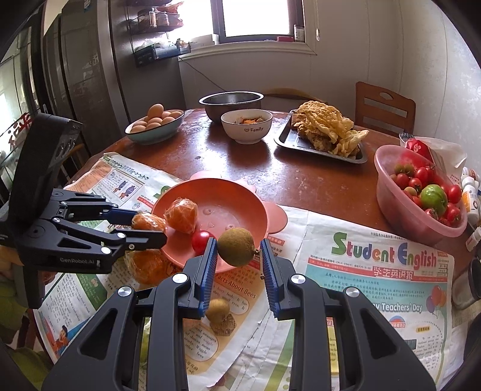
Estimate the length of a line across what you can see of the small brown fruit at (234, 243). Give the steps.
Real span: about 2.7 cm
Endpoints: (231, 228), (240, 266)
Span in the image = sqrt((240 - 231)^2 + (266 - 228)^2) = 39 px
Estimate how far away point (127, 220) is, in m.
0.178
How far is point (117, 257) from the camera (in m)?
0.114
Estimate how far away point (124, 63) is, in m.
0.578
